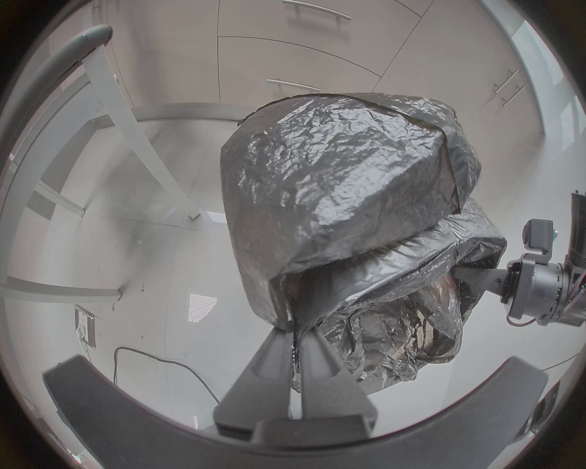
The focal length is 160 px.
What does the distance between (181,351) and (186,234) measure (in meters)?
0.310

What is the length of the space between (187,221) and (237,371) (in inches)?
16.63

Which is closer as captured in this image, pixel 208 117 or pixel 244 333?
pixel 244 333

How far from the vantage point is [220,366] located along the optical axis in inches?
11.87

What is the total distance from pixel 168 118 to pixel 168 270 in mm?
642

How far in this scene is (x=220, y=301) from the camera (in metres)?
0.353

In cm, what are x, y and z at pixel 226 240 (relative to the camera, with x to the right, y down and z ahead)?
(-17.7, 1.2, 40.1)

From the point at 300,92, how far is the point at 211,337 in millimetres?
729

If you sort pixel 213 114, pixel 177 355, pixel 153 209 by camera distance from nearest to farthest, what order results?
pixel 177 355 < pixel 153 209 < pixel 213 114

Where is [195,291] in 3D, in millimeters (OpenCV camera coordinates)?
(-245, 141, 343)

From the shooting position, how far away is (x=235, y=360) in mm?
316

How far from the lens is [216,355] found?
1.012 ft

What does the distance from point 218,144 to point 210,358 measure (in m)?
0.656

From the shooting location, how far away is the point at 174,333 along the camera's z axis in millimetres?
297

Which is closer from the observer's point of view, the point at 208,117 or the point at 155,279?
the point at 155,279

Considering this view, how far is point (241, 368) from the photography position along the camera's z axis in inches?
12.32

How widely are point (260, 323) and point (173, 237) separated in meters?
0.330

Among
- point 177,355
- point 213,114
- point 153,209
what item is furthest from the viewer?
point 213,114

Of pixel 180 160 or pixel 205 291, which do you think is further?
pixel 180 160

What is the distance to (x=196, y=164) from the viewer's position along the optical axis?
438mm

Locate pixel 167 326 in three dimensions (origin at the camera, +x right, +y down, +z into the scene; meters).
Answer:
(-0.319, 0.231, 0.297)

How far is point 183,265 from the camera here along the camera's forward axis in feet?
1.161

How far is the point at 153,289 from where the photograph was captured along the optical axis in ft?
1.030
